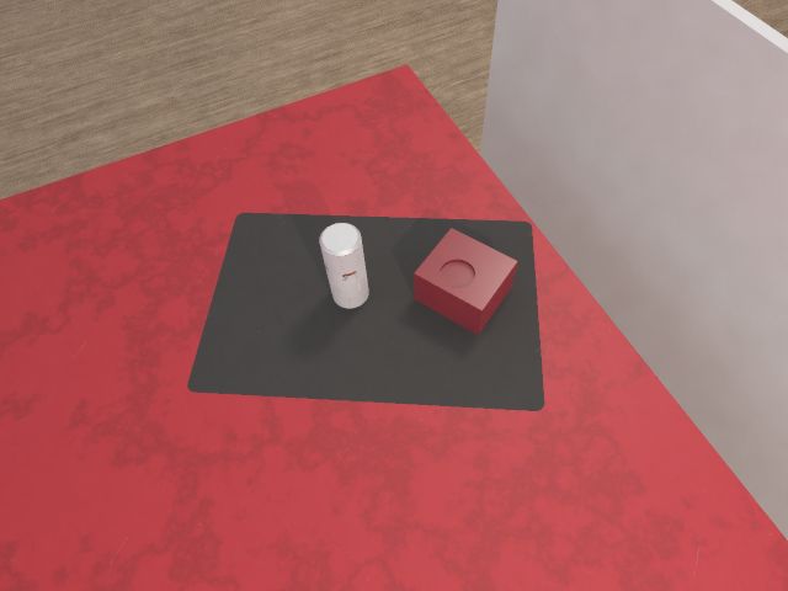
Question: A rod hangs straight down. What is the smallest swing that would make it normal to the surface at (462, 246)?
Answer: 0°

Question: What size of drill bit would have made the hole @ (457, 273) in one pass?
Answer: 4.7 cm

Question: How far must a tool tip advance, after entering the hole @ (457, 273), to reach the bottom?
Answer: 0.6 cm

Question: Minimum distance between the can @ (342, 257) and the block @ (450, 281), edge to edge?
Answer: 6.6 cm

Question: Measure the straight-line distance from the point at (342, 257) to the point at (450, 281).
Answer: 15.2 cm

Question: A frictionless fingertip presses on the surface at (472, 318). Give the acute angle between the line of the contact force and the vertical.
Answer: 90°

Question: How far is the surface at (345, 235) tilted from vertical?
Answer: 90°

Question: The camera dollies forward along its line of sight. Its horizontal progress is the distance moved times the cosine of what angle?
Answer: 57°

